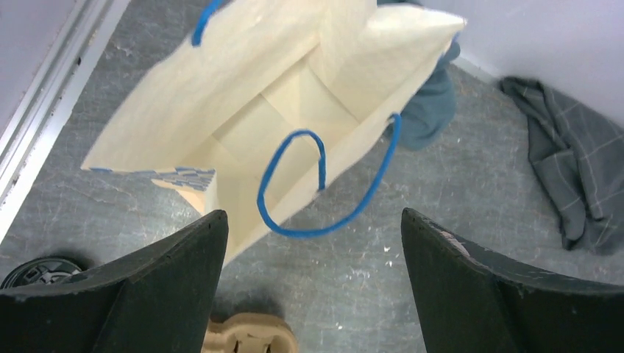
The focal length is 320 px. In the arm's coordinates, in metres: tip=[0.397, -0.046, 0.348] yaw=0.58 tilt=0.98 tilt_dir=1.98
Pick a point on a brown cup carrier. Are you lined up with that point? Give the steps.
Brown cup carrier: pixel (252, 332)
Spot straight below the gripper: (258, 206)
Gap right in the image ≈ -0.012 m
Gap up in the image ≈ -0.158 m
Image right, in the arm's axes = (cos(yaw), sin(yaw)) = (cos(0.58), sin(0.58)) = (0.836, 0.548)
Image up, in the arm's axes = (-sin(yaw), cos(yaw)) = (-0.548, 0.836)
Move = gap right × image right + gap up × image up = -0.012 × (0.836, 0.548) + (-0.158) × (-0.548, 0.836) = (0.077, -0.139) m
Target = tip + move = (0.397, -0.046) + (0.077, -0.139) = (0.474, -0.185) m
Length of the move = √(0.077² + (-0.139)²) = 0.159 m
Lined up (within 0.02 m)? 0.159 ≥ 0.02, so no
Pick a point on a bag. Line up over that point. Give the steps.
Bag: pixel (315, 65)
Spot straight below the gripper: (258, 206)
Gap right in the image ≈ 0.080 m
Gap up in the image ≈ 0.213 m
Image right, in the arm's axes = (cos(yaw), sin(yaw)) = (cos(0.58), sin(0.58)) = (0.836, 0.548)
Image up, in the arm's axes = (-sin(yaw), cos(yaw)) = (-0.548, 0.836)
Move = gap right × image right + gap up × image up = 0.080 × (0.836, 0.548) + 0.213 × (-0.548, 0.836) = (-0.050, 0.222) m
Target = tip + move = (0.397, -0.046) + (-0.050, 0.222) = (0.347, 0.176) m
Length of the move = √((-0.050)² + 0.222²) = 0.228 m
Lined up to begin with (within 0.02 m)? 0.228 ≥ 0.02, so no
